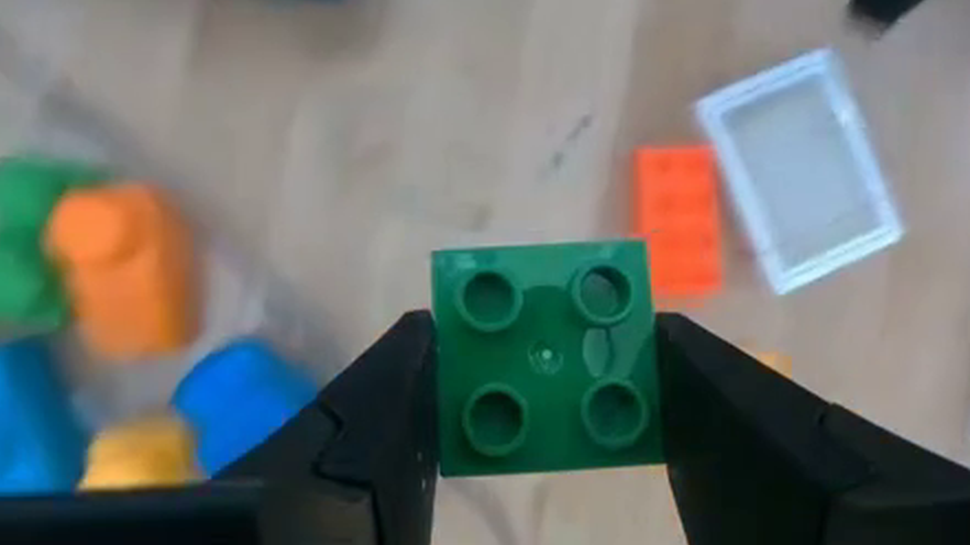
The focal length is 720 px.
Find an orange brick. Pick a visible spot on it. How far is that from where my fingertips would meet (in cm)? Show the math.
Where the fingertips would meet: at (547, 338), depth ≈ 11.0 cm
Orange brick: at (678, 198), depth ≈ 29.3 cm
Ahead = object depth - fingertip depth = 29.3 - 11.0 = 18.3 cm
Right of the fingertips ≈ 7.1 cm
Down from the fingertips ≈ -2.5 cm
Straight-line distance = √(ahead² + right² + down²) = √(18.3² + 7.1² + (-2.5)²) = 19.8 cm
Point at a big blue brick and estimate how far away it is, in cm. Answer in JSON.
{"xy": [3, 436], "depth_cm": 23.7}
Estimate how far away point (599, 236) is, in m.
0.31
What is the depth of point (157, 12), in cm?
29.3
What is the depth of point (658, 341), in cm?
9.8
